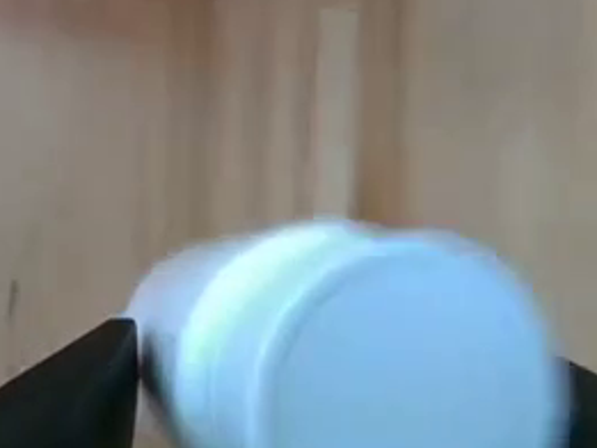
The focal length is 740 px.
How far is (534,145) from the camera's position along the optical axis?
0.170 m

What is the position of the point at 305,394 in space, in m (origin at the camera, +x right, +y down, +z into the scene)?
(0.000, 0.014, 0.062)

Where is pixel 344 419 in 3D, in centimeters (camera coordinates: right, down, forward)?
(0.4, 1.7, 6.3)

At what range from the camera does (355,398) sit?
0.063 metres

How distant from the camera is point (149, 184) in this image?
13.7 cm

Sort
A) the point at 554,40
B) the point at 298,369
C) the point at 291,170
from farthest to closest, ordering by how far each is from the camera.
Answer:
the point at 554,40 > the point at 291,170 > the point at 298,369

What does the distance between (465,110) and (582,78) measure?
0.033 meters

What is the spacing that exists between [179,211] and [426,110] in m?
0.058

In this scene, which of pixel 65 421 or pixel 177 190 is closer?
pixel 65 421

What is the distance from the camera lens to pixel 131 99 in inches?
5.37

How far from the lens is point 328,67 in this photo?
152 millimetres

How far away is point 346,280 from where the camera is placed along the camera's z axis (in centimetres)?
6.4

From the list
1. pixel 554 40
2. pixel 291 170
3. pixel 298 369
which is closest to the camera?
pixel 298 369

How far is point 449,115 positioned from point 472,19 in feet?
0.074

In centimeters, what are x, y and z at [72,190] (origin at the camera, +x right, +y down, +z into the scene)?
(-4.1, -0.6, 13.1)

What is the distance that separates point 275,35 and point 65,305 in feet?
0.218

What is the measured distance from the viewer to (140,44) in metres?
0.138

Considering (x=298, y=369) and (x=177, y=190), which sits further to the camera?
(x=177, y=190)

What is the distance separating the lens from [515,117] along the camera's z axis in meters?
0.169

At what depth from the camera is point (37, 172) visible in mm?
129

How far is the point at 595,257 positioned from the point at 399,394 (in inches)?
4.94

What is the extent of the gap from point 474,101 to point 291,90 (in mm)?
43

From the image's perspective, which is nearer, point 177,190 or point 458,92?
point 177,190
